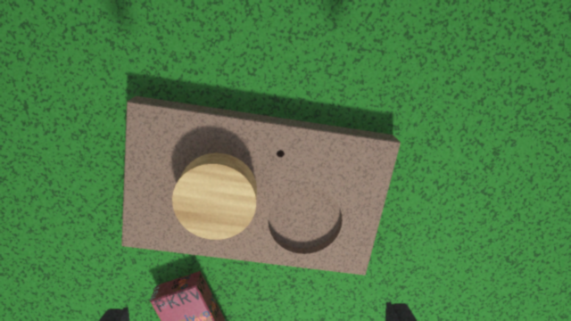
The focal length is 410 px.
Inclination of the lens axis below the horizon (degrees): 71
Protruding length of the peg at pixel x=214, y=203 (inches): 0.6
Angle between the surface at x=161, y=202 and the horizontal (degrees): 0
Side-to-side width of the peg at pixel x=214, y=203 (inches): 1.6
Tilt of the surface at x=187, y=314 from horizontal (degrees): 0
